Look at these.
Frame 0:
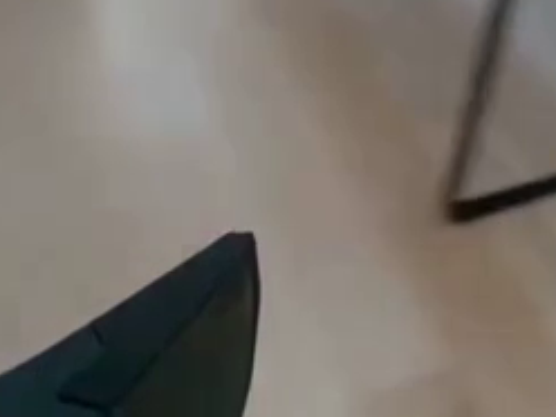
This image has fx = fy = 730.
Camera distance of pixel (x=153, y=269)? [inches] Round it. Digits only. 13
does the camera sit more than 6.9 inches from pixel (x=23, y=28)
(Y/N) Y
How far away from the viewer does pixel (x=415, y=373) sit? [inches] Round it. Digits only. 11
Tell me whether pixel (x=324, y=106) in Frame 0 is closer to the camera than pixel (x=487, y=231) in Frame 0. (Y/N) N
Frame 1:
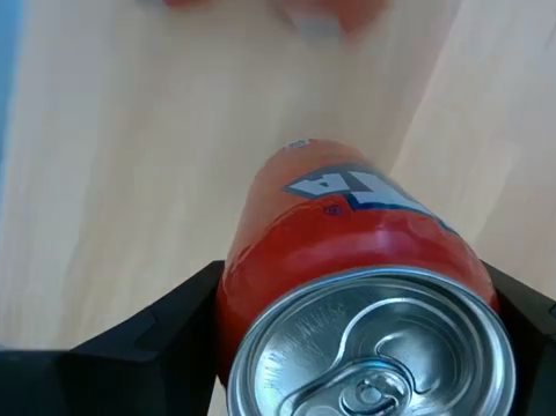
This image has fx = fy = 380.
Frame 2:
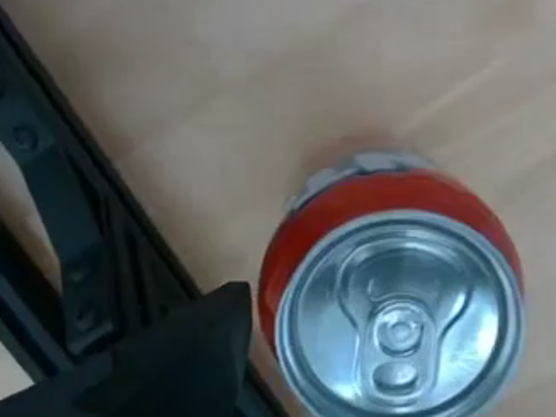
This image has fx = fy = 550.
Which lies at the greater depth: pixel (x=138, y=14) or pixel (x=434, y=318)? pixel (x=138, y=14)
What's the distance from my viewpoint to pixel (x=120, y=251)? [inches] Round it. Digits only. 8
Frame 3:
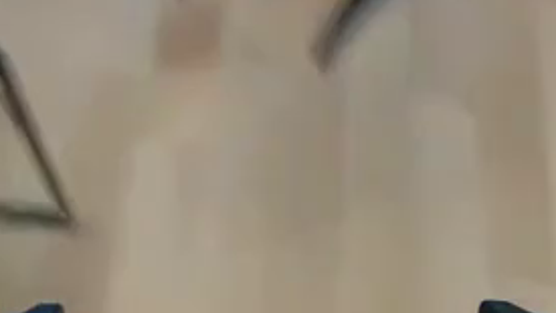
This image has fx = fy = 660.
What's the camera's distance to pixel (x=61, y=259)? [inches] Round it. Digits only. 15
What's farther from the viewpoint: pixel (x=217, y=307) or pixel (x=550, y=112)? pixel (x=550, y=112)
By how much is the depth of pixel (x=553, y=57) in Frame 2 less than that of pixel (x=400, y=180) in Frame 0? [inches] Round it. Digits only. 6
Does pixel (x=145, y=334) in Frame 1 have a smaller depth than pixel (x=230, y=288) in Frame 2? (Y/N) Y
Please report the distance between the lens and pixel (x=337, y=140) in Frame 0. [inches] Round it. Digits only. 15
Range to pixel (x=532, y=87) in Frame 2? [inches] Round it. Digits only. 9
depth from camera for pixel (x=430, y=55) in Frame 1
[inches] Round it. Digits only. 12
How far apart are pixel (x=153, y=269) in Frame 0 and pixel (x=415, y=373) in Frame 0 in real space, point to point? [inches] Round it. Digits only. 5
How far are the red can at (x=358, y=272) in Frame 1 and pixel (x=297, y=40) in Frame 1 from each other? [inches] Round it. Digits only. 11
